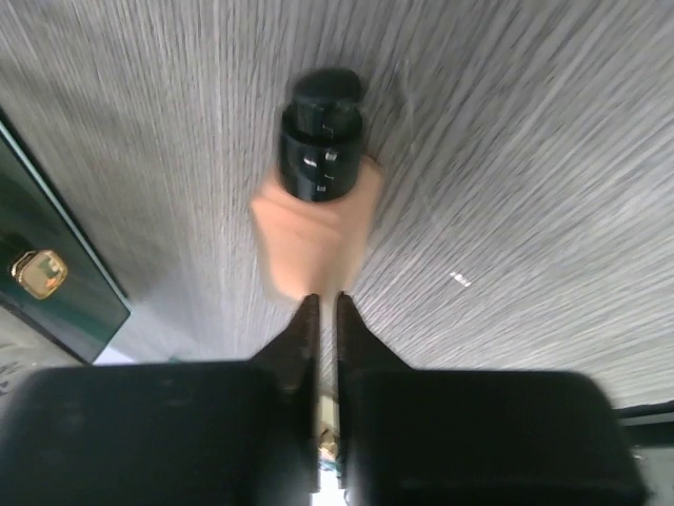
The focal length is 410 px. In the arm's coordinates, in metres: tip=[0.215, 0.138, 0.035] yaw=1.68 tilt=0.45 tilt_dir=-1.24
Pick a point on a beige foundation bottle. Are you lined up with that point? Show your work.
Beige foundation bottle: at (312, 208)
Spot straight below the gripper: (364, 241)
Gap right in the image ≈ -0.010 m
Gap up in the image ≈ 0.039 m
Image right, in the arm's axes = (cos(yaw), sin(yaw)) = (cos(1.68), sin(1.68)) = (-0.109, 0.994)
Image up, in the arm's axes = (-sin(yaw), cos(yaw)) = (-0.994, -0.109)
Move = gap right × image right + gap up × image up = -0.010 × (-0.109, 0.994) + 0.039 × (-0.994, -0.109) = (-0.038, -0.014) m
Target = tip + move = (0.215, 0.138) + (-0.038, -0.014) = (0.177, 0.124) m
Distance to move = √((-0.038)² + (-0.014)²) = 0.040 m
Lined up (within 0.02 m)? 0.040 ≥ 0.02, so no
